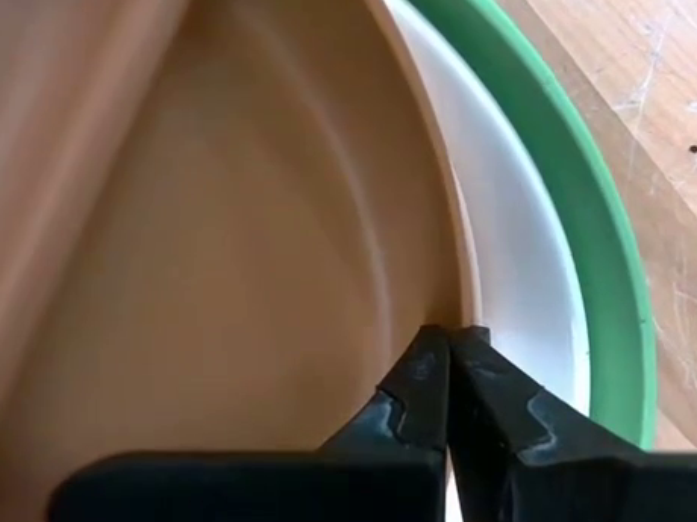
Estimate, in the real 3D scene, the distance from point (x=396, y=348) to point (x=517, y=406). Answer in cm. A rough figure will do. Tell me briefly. The real-world distance between point (x=396, y=348) and point (x=517, y=406) is approximately 6 cm.
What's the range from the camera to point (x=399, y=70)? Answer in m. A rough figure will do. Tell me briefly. Along the camera's viewing axis, point (x=399, y=70) is 0.11 m out.
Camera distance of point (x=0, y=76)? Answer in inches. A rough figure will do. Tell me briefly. Point (x=0, y=76) sits 5 in from the camera.
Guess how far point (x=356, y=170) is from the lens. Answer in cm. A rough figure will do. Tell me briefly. Along the camera's viewing axis, point (x=356, y=170) is 12 cm out.
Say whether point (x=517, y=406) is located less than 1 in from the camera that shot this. Nope.
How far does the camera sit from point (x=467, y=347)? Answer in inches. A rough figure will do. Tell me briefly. The z-distance from the camera to point (x=467, y=347) is 3 in.
